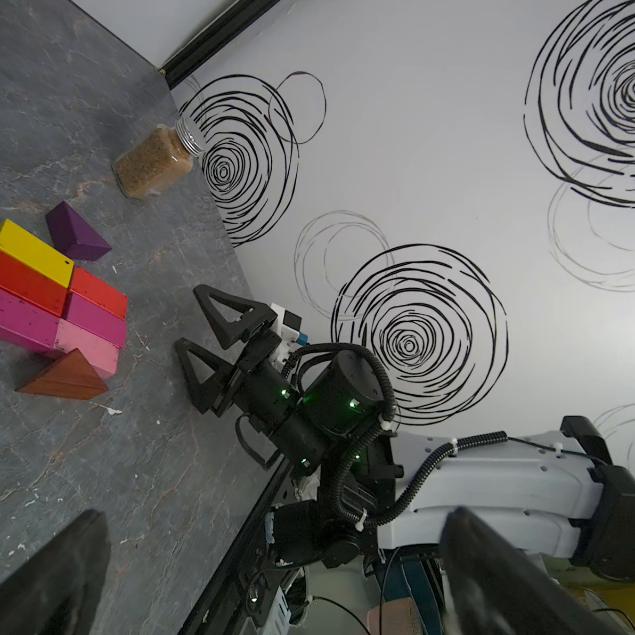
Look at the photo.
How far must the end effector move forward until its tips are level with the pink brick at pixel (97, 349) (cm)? I'd say 21.6 centimeters.
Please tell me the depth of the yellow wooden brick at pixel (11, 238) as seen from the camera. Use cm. Roughly 28.7 centimeters from the viewpoint.
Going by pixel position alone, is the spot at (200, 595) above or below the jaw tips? In the photo, the spot at (200, 595) is below the jaw tips.
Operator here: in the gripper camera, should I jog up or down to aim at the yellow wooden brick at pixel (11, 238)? In the picture, up.
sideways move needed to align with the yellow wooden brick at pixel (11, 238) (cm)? 20.9 centimeters left or so.
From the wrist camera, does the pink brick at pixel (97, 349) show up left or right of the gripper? Pretty sure it's left.
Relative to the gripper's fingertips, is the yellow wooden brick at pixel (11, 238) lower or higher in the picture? The yellow wooden brick at pixel (11, 238) is higher in the picture.
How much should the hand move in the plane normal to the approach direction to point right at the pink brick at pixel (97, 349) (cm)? You'd move 15.8 centimeters left and 7.9 centimeters down.
